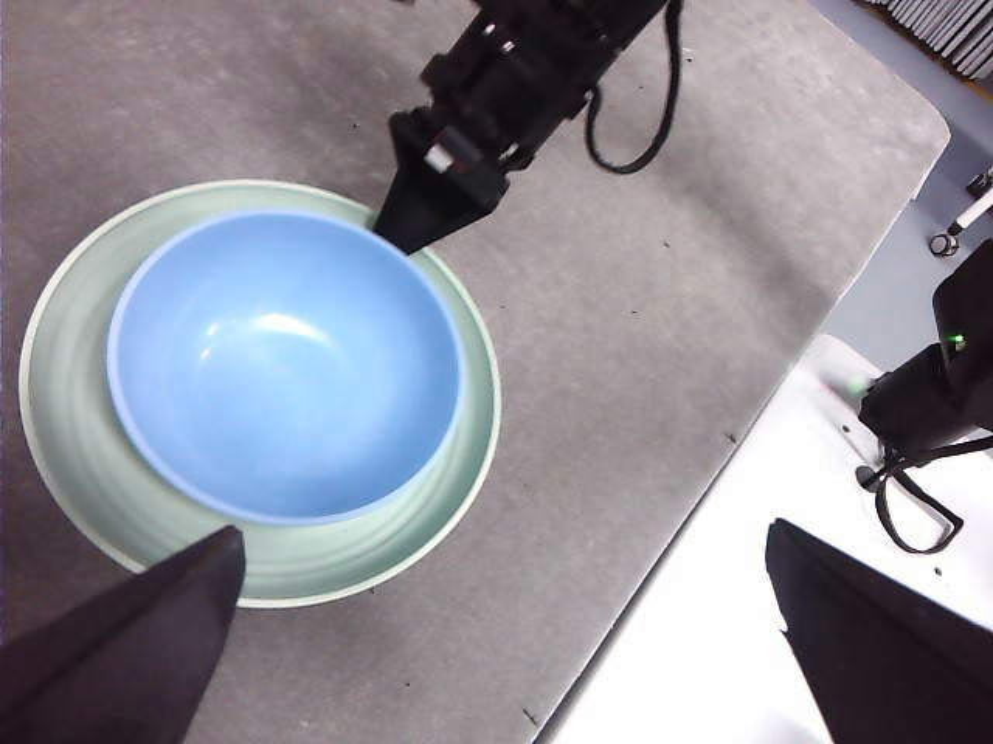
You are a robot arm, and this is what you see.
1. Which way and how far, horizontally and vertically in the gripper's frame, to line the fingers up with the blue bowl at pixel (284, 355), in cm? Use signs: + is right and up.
(-11.6, -4.8)
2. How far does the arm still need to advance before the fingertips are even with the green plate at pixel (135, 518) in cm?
14.3
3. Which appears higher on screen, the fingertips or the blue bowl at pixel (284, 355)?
the blue bowl at pixel (284, 355)
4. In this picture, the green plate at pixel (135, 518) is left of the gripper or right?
left
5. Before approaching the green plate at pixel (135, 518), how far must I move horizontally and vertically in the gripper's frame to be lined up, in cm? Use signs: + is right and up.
(-15.2, -8.5)
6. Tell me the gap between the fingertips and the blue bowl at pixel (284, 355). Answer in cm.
27.0
